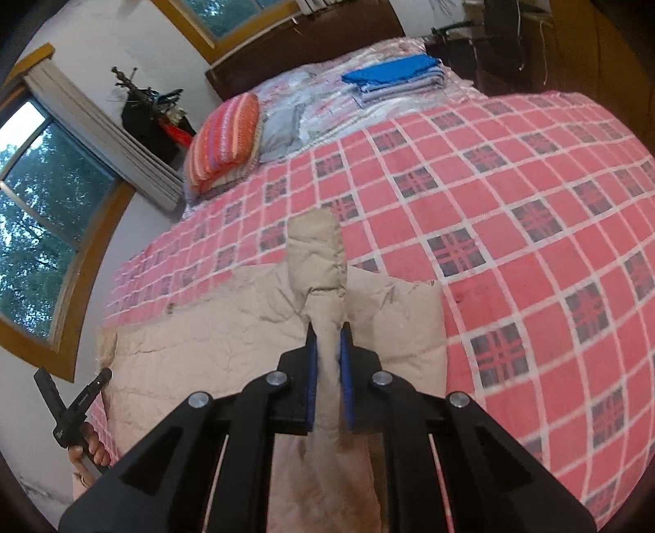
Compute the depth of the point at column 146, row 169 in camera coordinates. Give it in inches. approximately 56.0 in
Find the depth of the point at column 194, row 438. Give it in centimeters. approximately 4.8 cm
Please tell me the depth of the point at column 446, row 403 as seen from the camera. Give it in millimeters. approximately 64 mm
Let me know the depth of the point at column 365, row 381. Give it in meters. approximately 0.078 m
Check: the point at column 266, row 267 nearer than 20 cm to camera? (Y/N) N
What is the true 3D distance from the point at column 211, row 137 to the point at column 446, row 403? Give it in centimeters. approximately 139.3 cm
